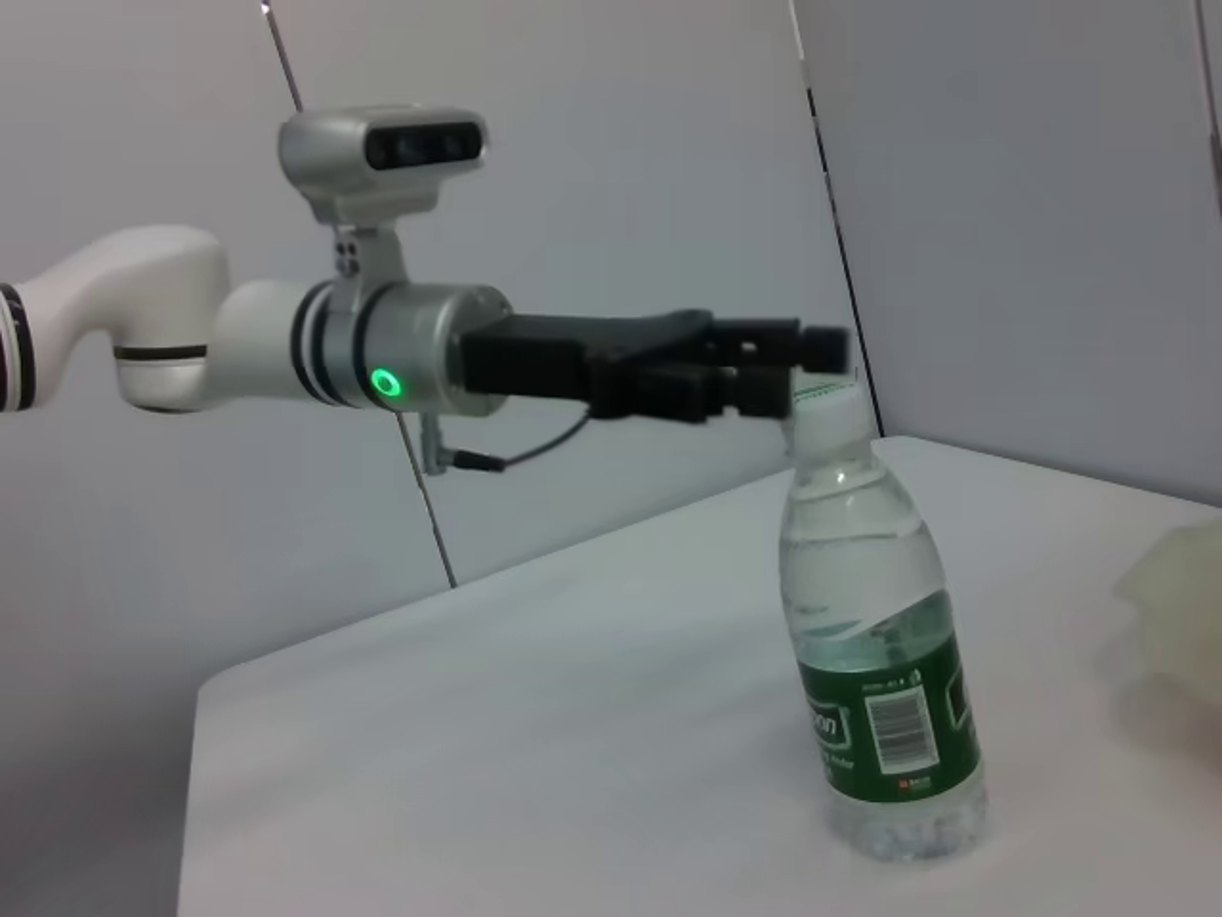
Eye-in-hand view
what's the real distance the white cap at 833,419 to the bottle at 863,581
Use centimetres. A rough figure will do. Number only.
6

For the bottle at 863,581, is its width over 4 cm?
yes

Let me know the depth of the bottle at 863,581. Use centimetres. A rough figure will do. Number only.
41

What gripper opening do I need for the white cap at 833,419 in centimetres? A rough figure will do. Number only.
3

